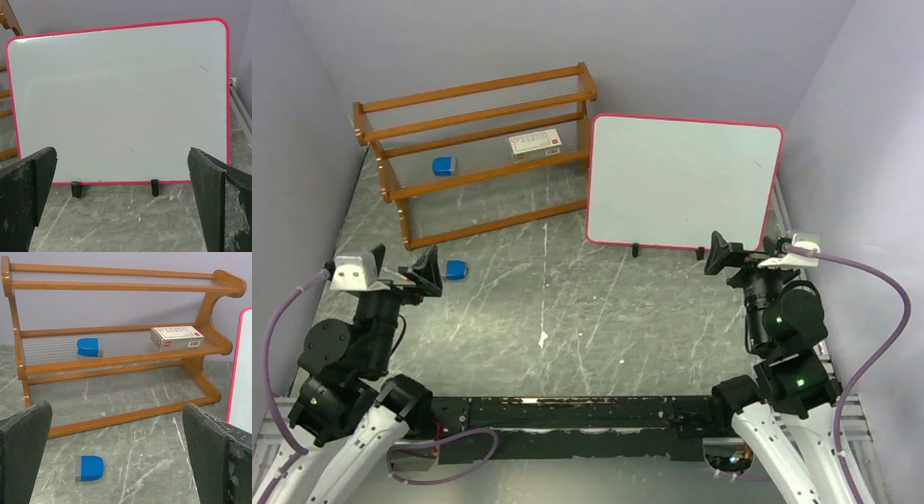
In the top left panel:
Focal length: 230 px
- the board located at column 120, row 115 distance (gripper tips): 0.29 m
